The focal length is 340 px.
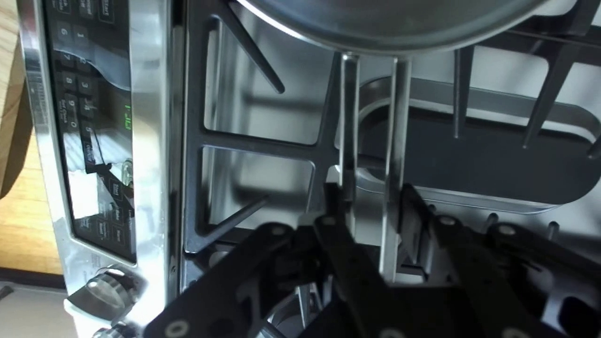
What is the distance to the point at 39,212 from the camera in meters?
1.384

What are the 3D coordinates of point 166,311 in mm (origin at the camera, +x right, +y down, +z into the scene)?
(-33, 35, 84)

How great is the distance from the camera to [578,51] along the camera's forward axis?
0.232 meters

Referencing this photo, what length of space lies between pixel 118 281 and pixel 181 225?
0.334 ft

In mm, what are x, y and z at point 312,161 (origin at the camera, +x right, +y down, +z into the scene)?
(7, -7, 264)

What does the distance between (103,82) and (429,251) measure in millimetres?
273

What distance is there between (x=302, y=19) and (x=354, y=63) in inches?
1.13

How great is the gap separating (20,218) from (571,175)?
5.800ft

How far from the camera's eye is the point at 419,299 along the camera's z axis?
0.299 feet

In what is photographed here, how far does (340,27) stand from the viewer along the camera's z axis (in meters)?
0.146

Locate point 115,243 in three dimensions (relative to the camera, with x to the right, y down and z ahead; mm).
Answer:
(-182, 71, 334)

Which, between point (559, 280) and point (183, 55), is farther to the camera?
point (183, 55)

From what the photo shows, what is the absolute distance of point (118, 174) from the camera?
303mm

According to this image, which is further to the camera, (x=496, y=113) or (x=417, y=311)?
(x=496, y=113)

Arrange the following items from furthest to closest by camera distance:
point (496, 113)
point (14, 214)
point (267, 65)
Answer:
point (14, 214), point (496, 113), point (267, 65)

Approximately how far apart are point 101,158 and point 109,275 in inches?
4.67

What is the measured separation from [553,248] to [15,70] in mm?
597

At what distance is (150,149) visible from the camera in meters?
0.273

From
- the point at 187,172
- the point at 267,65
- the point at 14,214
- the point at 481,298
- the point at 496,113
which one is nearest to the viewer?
the point at 481,298

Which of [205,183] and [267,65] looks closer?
[267,65]

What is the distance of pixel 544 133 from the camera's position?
0.999 ft

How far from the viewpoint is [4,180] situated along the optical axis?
555mm

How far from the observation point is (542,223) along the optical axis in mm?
374
